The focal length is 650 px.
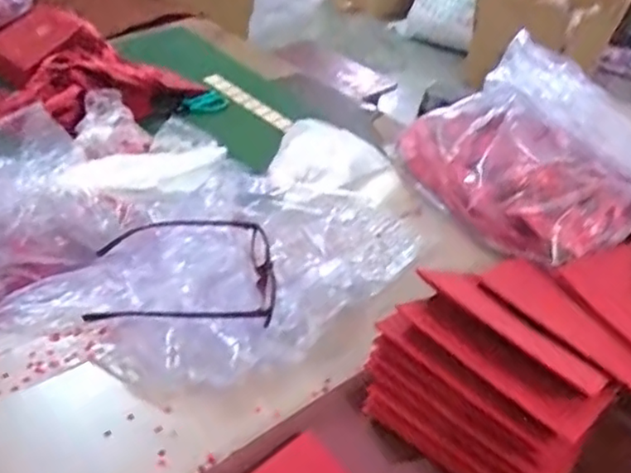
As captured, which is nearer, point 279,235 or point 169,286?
point 169,286

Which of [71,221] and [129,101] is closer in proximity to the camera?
[71,221]

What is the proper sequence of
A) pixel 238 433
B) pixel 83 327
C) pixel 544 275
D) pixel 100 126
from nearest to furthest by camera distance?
pixel 238 433 → pixel 83 327 → pixel 544 275 → pixel 100 126

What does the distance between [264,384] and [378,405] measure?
0.289 ft

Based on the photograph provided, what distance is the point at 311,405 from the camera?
1.583 feet

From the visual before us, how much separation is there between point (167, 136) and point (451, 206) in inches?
24.58

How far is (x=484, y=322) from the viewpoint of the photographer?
0.461 metres

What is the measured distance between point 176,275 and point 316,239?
14.9cm

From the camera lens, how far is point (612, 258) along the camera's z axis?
1.989 feet

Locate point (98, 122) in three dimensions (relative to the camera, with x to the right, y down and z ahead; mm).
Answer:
(-343, -180, 1026)

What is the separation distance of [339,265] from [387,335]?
11.4 cm

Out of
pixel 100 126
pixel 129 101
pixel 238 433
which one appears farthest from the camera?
pixel 129 101

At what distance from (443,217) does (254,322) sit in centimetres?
25.4

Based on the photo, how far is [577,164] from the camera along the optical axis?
0.660m

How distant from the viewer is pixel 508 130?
0.683 metres

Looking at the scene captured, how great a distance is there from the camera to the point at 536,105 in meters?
0.741

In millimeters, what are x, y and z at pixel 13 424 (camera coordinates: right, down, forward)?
(-211, 132, 453)

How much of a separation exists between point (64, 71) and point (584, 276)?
96.6 centimetres

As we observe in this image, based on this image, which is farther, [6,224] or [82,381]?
[6,224]

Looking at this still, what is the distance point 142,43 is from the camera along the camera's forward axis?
1.420 meters

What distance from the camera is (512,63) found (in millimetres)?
802

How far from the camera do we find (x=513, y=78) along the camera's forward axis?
796mm

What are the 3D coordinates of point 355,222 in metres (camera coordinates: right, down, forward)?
(0.041, -0.014, 0.655)
